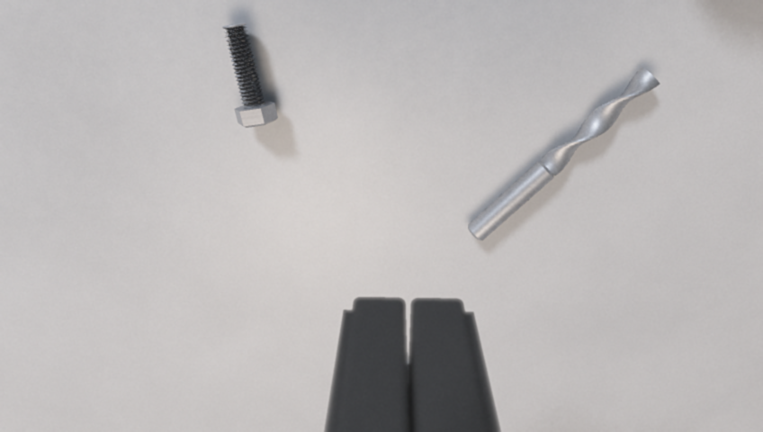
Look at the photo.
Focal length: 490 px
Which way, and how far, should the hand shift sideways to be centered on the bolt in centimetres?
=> 5.2 cm to the left
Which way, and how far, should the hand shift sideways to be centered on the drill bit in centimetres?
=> 5.7 cm to the right
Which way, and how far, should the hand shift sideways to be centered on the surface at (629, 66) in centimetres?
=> 7.9 cm to the right
